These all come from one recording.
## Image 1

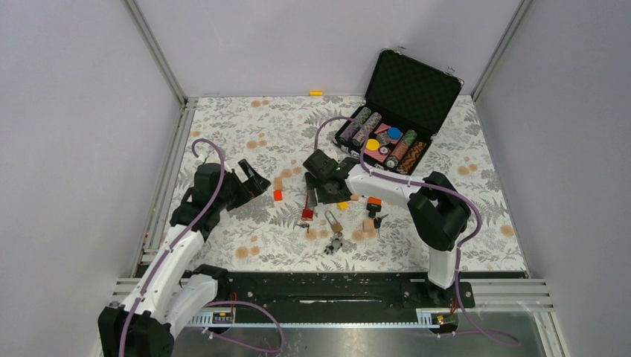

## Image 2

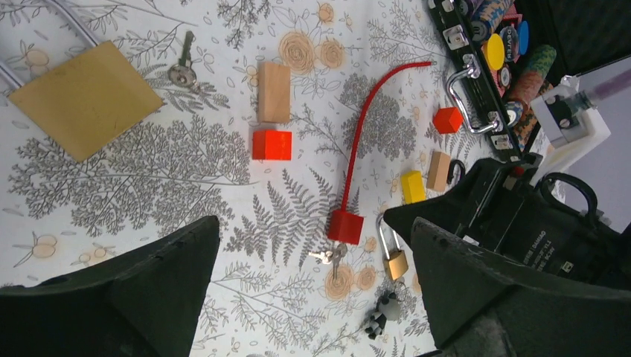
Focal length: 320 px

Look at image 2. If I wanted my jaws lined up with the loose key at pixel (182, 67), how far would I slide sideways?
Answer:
left 10.0 centimetres
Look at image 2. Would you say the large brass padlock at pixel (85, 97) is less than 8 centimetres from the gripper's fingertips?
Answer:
no
